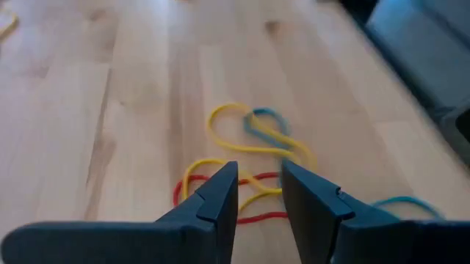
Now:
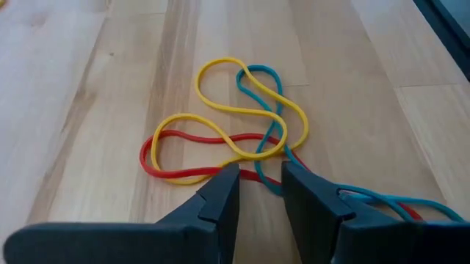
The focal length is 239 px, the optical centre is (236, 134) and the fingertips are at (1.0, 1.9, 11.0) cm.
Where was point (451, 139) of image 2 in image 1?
[422, 164]
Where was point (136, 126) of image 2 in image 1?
[161, 170]
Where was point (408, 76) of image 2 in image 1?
[383, 114]
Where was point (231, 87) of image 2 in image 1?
[240, 130]
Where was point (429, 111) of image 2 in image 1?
[403, 142]
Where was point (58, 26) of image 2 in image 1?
[62, 77]
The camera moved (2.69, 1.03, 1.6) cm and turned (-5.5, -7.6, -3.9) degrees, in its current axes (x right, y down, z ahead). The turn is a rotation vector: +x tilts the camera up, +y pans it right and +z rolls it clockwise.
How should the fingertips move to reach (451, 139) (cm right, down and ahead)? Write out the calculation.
Same point in image 1: (422, 164)
Lens distortion: small
Corrected for the turn = (422, 164) rotated by (5.5, 7.6, 3.9) degrees = (474, 158)
Parallax in x = 474 - 451 = 23 px
Pixels from centre = 474 - 236 = 238 px
Depth = (focal length * move right - pixels from centre * move ahead) / parallax = (239 * 2.69 - 238 * 1.6) / 23 = (642.91 - 380.8) / 23 = 262.11 / 23 = 11.4 cm
Right of the camera = (x - centre x) * depth / focal length = (451 - 236) * 11.4 / 239 = 10.3 cm
Down from the camera = (y - centre y) * depth / focal length = (139 - 134) * 11.4 / 239 = 0.2 cm
From the fingertips = (right, down, depth) - fingertips = (10.3, 0.2, 11.4) - (1.0, 1.9, 11.0) = (9.3, -1.7, 0.4) cm
Between the fingers? no
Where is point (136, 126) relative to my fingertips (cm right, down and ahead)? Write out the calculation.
Same point in image 1: (161, 170)
Lens distortion: small
Corrected for the turn = (161, 170) rotated by (5.5, 7.6, 3.9) degrees = (194, 142)
Parallax in x = 194 - 136 = 58 px
Pixels from centre = 194 - 236 = -42 px
Depth = (focal length * move right - pixels from centre * move ahead) / parallax = (239 * 2.69 - (-42) * 1.6) / 58 = (642.91 - (-67.2)) / 58 = 710.11 / 58 = 12.2 cm
Right of the camera = (x - centre x) * depth / focal length = (136 - 236) * 12.2 / 239 = -5.1 cm
Down from the camera = (y - centre y) * depth / focal length = (126 - 134) * 12.2 / 239 = -0.4 cm
From the fingertips = (right, down, depth) - fingertips = (-5.1, -0.4, 12.2) - (1.0, 1.9, 11.0) = (-6.1, -2.3, 1.2) cm
Between the fingers? no
